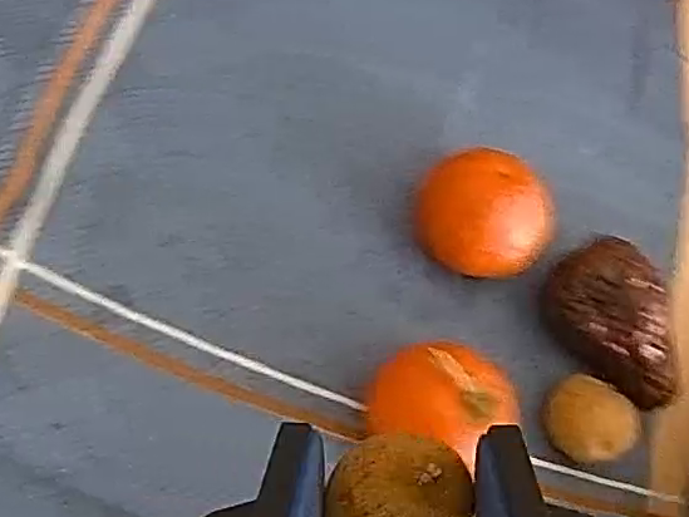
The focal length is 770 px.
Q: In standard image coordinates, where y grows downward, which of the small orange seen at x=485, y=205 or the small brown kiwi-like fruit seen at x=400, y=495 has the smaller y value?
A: the small orange
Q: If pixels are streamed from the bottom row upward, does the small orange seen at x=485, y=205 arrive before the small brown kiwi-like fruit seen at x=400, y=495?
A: no
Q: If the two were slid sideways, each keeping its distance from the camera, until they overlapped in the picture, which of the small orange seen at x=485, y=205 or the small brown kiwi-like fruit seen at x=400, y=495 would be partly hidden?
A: the small orange
